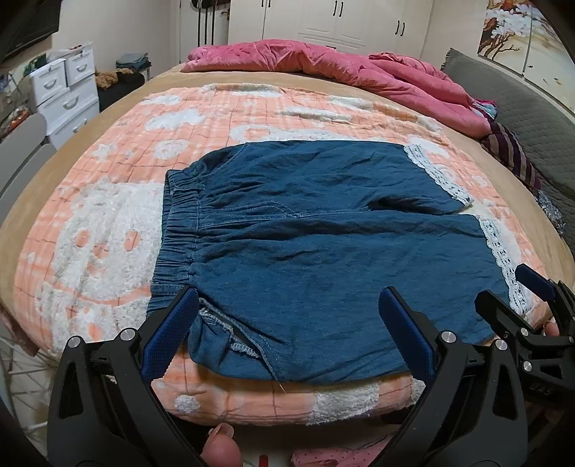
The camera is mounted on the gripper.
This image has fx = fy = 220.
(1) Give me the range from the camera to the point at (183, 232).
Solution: ~19.7 centimeters
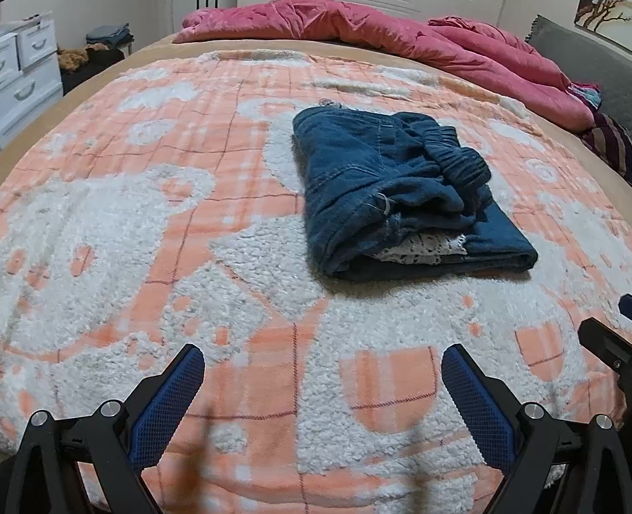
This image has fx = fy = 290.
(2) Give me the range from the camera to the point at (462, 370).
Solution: ~8.9 centimeters
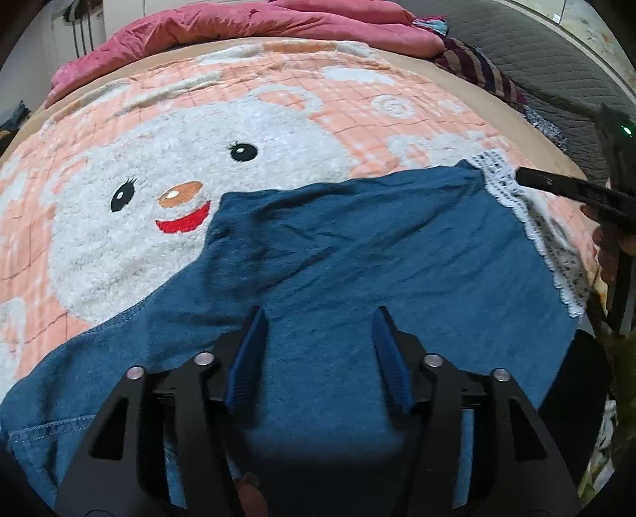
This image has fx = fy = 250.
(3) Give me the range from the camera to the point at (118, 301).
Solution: ~10.8 centimeters
